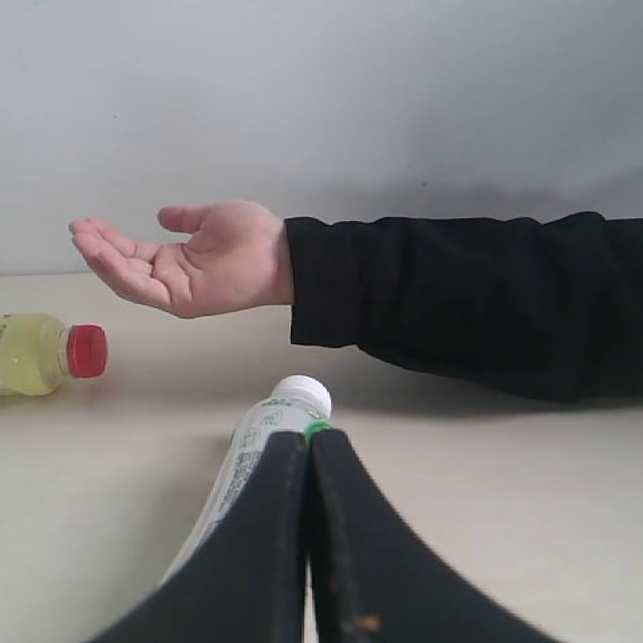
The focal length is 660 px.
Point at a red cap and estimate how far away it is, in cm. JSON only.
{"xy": [89, 342], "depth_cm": 49.7}
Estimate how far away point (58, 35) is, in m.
0.605
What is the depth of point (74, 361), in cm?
48.9
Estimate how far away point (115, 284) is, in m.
0.398
